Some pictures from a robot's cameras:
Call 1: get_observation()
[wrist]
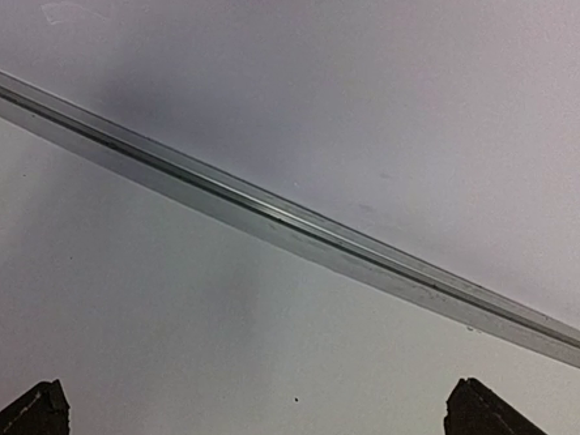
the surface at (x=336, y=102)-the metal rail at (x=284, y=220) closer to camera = surface at (x=336, y=102)
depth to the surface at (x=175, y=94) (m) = 0.248
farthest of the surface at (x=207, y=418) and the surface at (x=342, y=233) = surface at (x=342, y=233)
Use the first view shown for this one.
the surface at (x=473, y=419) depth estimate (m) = 0.087
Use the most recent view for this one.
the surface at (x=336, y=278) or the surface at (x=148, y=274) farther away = surface at (x=336, y=278)
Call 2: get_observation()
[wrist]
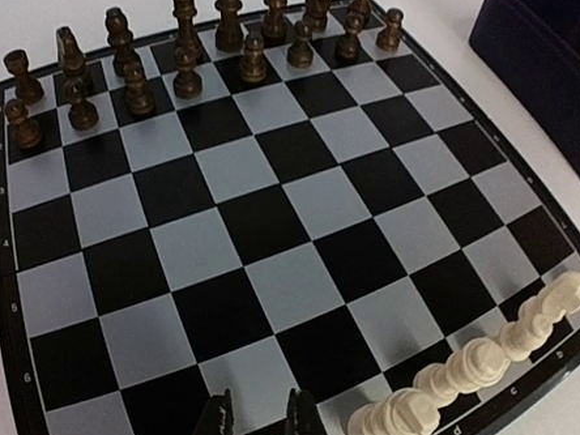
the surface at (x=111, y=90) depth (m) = 0.230
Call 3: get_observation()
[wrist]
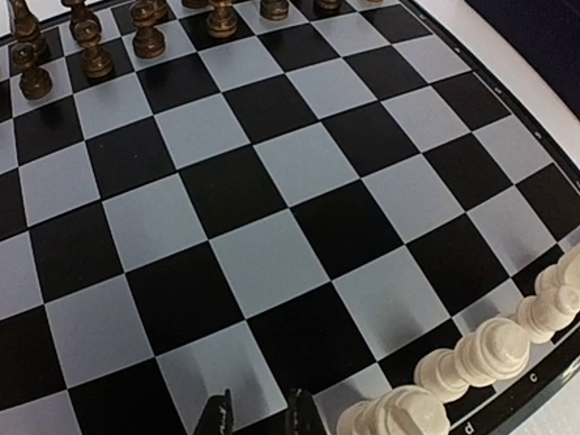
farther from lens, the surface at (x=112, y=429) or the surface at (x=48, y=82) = surface at (x=48, y=82)
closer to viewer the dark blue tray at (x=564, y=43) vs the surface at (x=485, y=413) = surface at (x=485, y=413)
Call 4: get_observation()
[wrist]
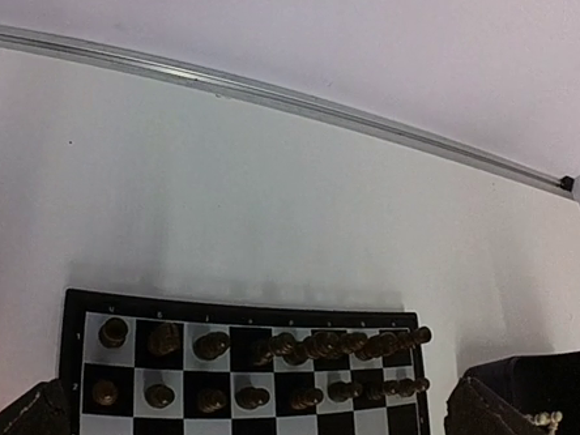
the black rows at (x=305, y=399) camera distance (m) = 0.280
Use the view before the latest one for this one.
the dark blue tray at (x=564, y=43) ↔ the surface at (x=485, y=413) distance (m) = 0.209
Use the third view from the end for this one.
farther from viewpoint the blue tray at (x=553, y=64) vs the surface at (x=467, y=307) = blue tray at (x=553, y=64)
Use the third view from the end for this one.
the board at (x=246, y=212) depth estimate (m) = 0.197
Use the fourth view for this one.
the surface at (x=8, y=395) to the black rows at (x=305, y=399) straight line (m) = 0.191
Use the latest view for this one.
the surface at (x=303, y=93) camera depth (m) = 0.472
